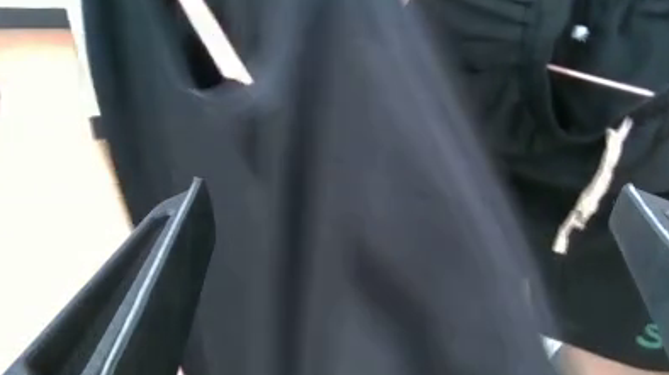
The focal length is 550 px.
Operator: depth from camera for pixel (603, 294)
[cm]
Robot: It's roughly 64.7 centimeters from the lens.
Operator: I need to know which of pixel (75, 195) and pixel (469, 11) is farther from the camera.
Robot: Looks like pixel (75, 195).
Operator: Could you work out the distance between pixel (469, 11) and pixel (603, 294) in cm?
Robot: Around 37.7 centimeters.
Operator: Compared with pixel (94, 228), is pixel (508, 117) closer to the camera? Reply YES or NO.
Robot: YES.
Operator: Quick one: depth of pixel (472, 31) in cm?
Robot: About 59.2 centimeters.
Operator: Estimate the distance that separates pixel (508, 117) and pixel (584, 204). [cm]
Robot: Straight line: 12.0 centimeters.
